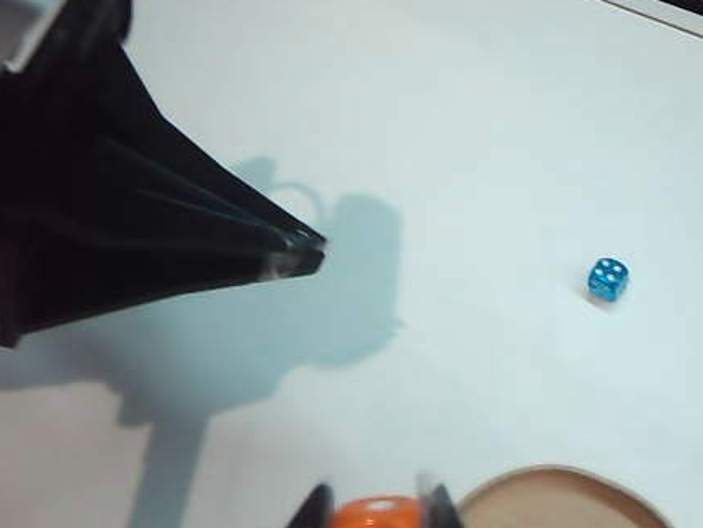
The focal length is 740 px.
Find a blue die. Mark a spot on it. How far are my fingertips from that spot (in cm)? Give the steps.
Where the fingertips would meet: pixel (378, 486), depth ~ 9.6 cm
Blue die: pixel (607, 281), depth ~ 27.4 cm
Forward = object depth - fingertip depth = 27.4 - 9.6 = 17.8 cm
Right of the fingertips ~ 6.8 cm
Down from the fingertips ~ -0.6 cm
Distance = sqrt(forward**2 + right**2 + down**2) = sqrt(17.8**2 + 6.8**2 + (-0.6)**2) = 19.1 cm
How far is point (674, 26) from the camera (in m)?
0.387
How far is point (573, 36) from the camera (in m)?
0.392
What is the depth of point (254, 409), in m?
0.273
